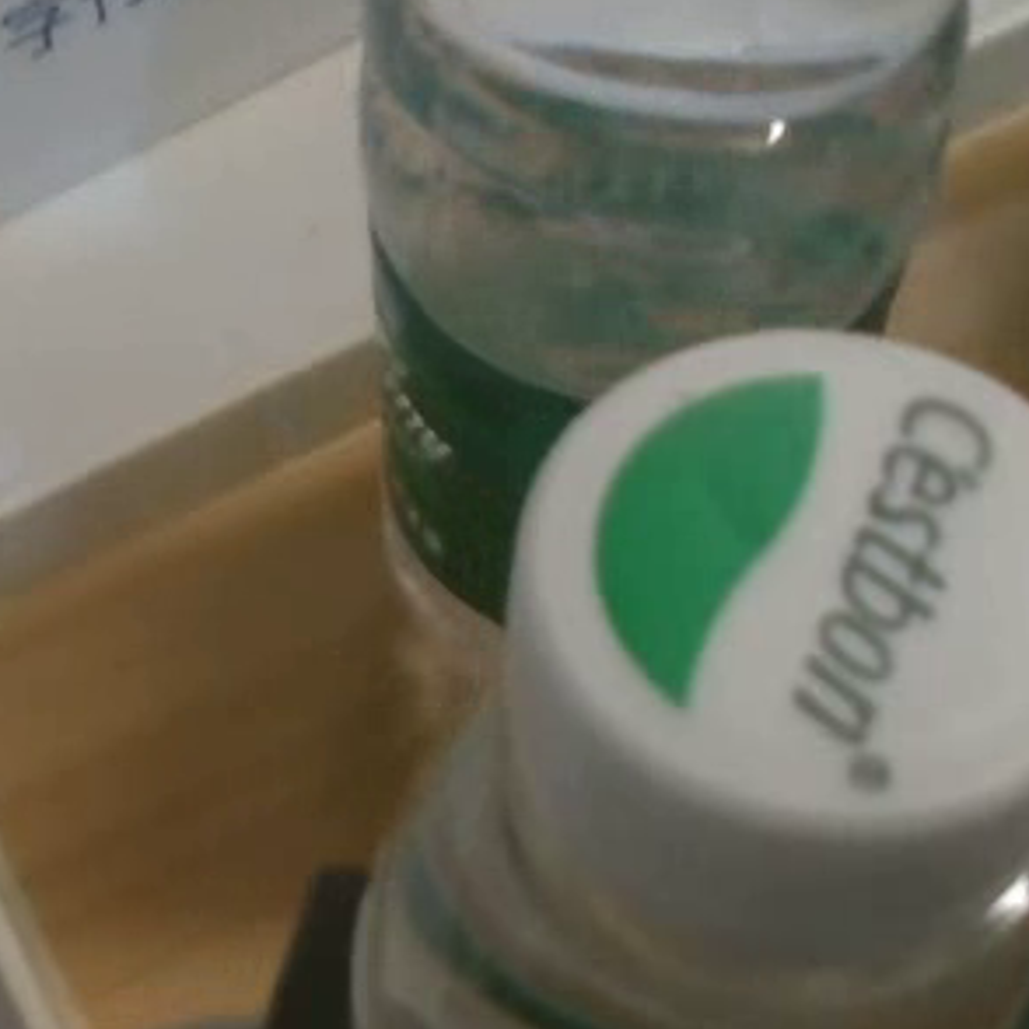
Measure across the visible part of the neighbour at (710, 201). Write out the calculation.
Physical size ≈ 5.4 cm
Edges: (369, 201), (925, 201)
Apparent size = 925 - 369 = 556 px
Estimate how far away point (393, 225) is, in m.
0.214
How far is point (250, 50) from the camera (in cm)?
34.9
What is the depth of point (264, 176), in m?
0.351
